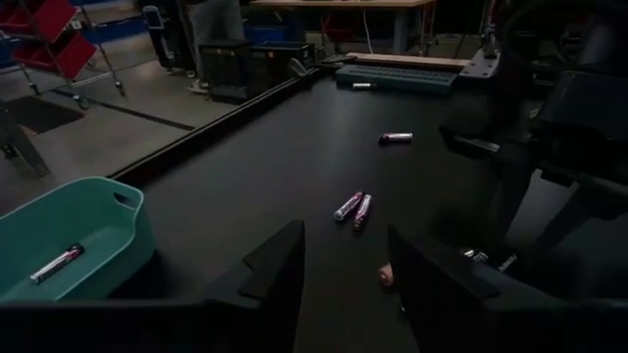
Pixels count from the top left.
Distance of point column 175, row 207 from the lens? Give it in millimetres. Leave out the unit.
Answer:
350
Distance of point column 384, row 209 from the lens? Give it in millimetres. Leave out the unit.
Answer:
316
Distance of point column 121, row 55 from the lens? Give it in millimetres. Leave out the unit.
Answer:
4181
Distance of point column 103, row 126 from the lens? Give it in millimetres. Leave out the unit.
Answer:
2815
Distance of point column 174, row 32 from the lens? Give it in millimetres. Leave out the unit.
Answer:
3504
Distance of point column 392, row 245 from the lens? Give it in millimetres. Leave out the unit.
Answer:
102
